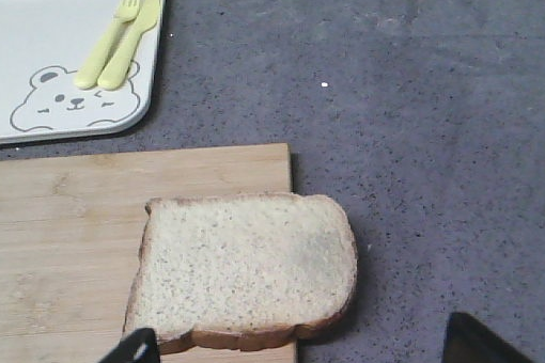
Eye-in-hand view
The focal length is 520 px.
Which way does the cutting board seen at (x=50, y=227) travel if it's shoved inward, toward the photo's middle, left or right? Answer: right
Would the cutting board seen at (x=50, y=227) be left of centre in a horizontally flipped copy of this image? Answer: no
